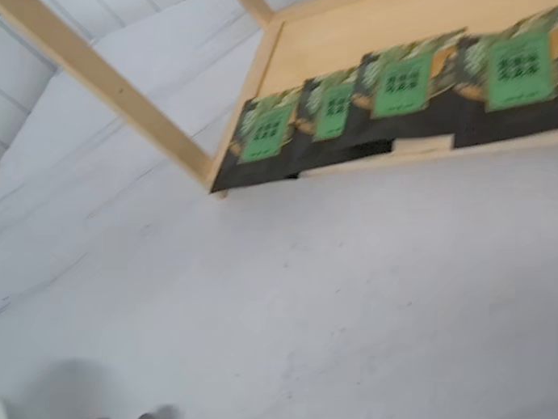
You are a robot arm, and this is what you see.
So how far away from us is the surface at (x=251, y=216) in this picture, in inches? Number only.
16.6
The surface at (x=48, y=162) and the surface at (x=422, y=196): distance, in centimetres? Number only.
51.1
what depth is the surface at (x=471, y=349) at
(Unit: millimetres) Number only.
269
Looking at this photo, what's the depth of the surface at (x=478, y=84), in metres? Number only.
0.321
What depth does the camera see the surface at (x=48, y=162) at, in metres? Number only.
0.689
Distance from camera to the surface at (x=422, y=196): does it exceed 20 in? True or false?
false
